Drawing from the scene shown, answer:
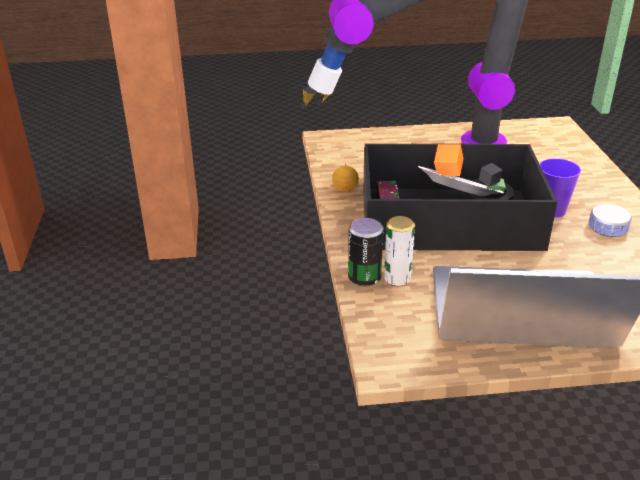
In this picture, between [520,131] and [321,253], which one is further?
[321,253]

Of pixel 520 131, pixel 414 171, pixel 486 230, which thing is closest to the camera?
pixel 486 230

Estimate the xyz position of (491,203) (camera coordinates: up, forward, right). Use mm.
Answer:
(73, 1476, 345)

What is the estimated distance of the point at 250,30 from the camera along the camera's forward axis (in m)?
4.73

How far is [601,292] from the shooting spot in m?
1.16

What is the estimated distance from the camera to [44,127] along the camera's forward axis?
3.88 metres

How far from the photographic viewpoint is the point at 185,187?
269.5 centimetres

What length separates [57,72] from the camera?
14.906 feet

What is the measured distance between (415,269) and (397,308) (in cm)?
13.3

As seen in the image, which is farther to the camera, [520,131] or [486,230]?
[520,131]

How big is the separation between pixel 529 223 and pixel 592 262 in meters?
0.15

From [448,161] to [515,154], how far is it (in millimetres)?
193

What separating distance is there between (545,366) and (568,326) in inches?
3.09

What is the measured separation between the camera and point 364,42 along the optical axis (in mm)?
4856

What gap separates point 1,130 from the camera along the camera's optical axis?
269.1 cm

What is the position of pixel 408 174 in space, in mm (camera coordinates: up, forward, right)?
(154, 1731, 208)

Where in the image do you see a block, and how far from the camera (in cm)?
(448,160), 160.7 cm

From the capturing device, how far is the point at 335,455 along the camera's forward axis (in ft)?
6.76
